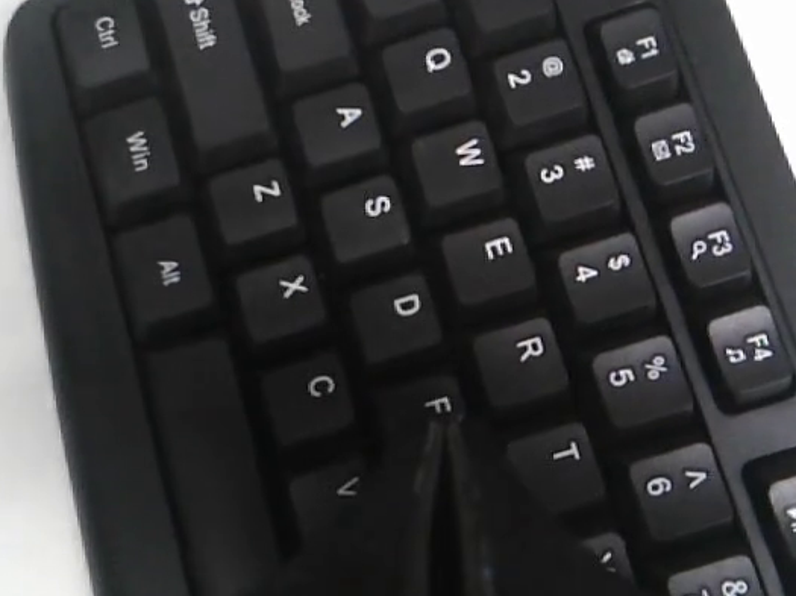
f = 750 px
How far apart sideways are the gripper tips and the key at (217, 84), and in what direction, in millimeters? Roughly is fine.
=> 42 millimetres left
left or right to line up w/ the keyboard at (338, 207)?
=> left
What's the forward offset of the keyboard at (338, 207) from the fingertips along the tool axis, in millimeters? Roughly is fine.
=> 36 millimetres
Need the vertical delta between the gripper's pointing axis and the key at (217, 84) in end-effector coordinates. In millimeters, please. Roughly is fine.
=> 63 millimetres up
The keyboard at (338, 207) relative to the end effector axis, up/down, as seen from the wrist camera, in millimeters? Roughly is fine.
=> 42 millimetres up
what is distance of the key at (217, 84) to the camera
In millimeters, please. Roughly is fine.
=> 144 millimetres
